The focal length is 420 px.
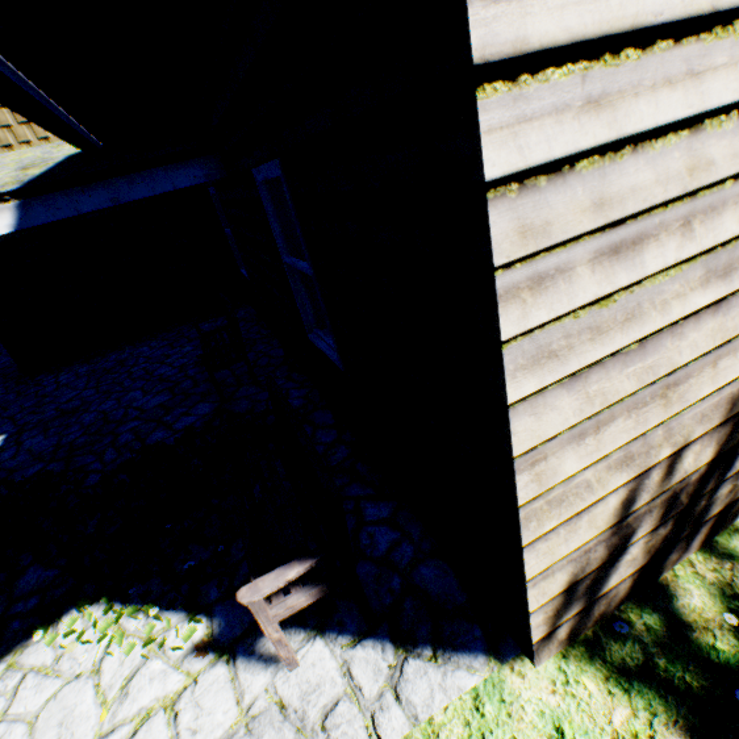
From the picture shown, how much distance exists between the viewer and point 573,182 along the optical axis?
1195 millimetres

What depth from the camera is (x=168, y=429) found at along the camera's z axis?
5481 mm

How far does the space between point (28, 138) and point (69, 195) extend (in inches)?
210

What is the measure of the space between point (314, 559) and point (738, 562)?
2.39 meters

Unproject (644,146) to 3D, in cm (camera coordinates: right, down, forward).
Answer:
(82, -66, 125)

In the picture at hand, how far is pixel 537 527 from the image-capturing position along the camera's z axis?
170 centimetres

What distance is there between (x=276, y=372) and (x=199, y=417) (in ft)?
4.08

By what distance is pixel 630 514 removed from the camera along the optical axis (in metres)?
1.97

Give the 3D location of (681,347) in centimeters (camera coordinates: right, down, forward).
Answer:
(127, -9, 168)

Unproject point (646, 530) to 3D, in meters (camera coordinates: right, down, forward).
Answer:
(1.41, 0.82, 2.09)

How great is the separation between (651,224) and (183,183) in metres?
5.11

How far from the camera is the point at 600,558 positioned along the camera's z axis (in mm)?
1996

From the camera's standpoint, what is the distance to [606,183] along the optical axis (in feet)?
4.08

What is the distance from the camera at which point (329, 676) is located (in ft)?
7.65

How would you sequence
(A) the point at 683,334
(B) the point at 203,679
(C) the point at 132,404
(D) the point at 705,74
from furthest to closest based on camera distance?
(C) the point at 132,404, (B) the point at 203,679, (A) the point at 683,334, (D) the point at 705,74

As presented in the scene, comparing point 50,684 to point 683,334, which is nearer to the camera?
point 683,334

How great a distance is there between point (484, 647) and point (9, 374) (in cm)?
1173

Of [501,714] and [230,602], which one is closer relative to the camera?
[501,714]

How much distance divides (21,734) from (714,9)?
4.57 metres

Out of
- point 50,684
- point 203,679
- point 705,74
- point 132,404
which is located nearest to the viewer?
point 705,74

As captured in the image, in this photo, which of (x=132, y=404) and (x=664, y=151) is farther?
(x=132, y=404)

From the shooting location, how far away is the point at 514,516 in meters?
1.66

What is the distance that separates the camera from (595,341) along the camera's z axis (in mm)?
1456
